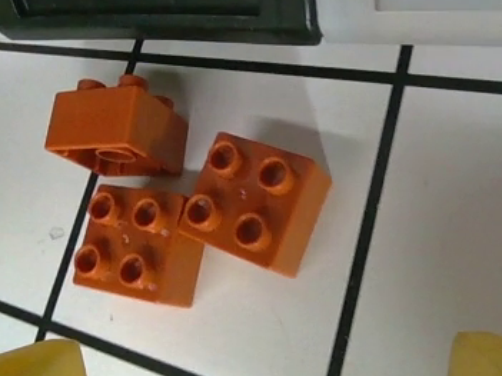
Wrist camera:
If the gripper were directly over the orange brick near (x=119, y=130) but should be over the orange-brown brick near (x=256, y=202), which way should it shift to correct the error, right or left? Right.
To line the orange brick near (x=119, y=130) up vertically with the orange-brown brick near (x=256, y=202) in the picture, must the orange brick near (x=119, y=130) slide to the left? No.
